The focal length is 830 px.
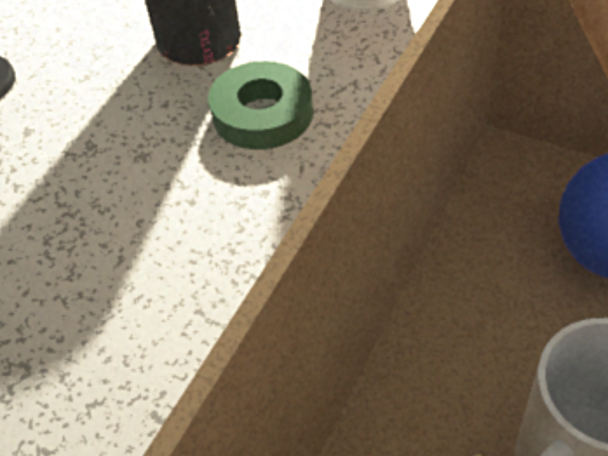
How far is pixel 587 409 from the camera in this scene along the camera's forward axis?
42.5 cm

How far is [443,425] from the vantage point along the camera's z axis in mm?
430

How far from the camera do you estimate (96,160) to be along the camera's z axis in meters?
0.577

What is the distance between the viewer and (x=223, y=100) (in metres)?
0.579

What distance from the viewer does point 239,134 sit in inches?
22.29

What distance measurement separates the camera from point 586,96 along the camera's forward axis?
0.512m

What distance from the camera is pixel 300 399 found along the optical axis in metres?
0.362

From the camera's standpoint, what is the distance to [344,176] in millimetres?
321

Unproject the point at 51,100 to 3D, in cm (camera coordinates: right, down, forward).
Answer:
(-18.2, -9.3, 62.0)

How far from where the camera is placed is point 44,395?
465 mm
